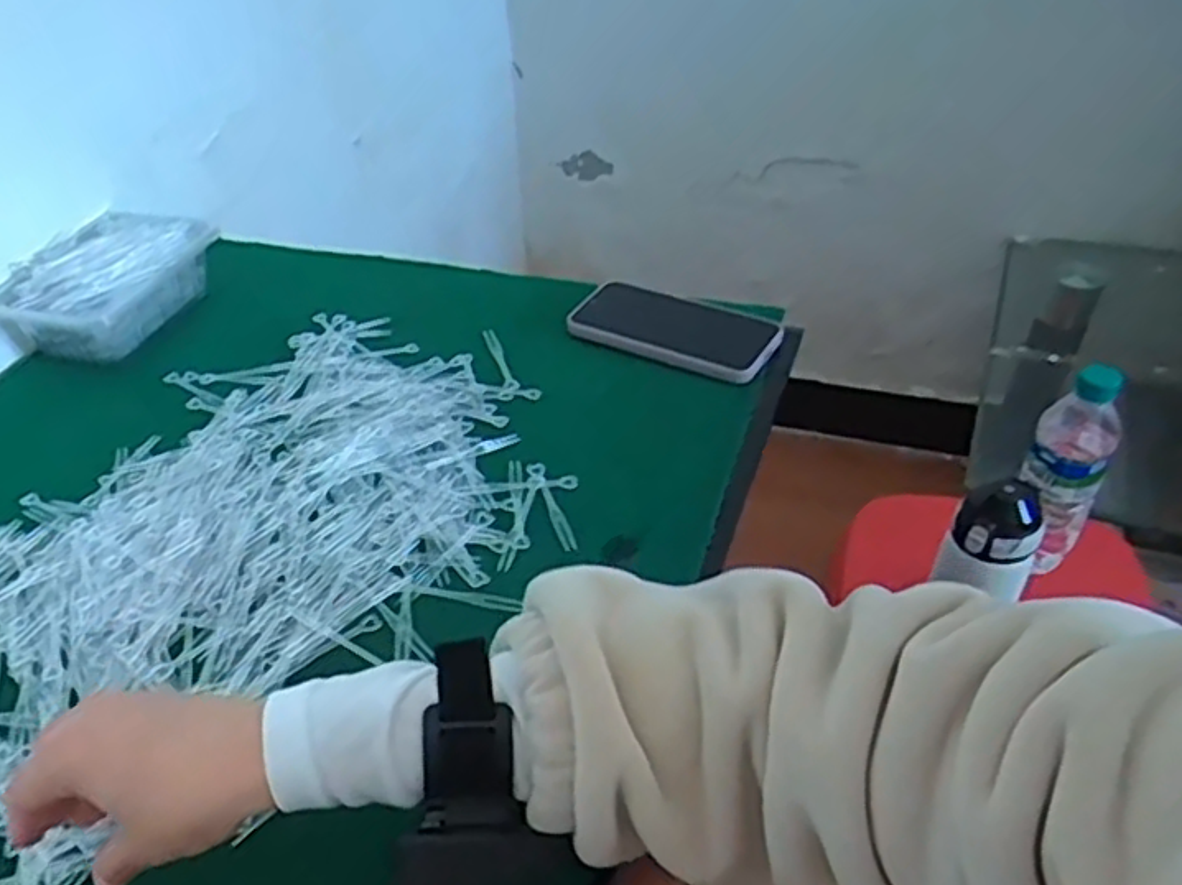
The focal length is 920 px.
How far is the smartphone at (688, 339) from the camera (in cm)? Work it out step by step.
Edge pixels: (576, 306), (771, 357)
Physical span across the line of sight ≈ 15.9 cm
Span in the image = √((771 - 576)² + (357 - 306)²) = 202 px
Distance = focal length × physical span / span in the image = 920 × 15.9 / 202 = 72.4 cm
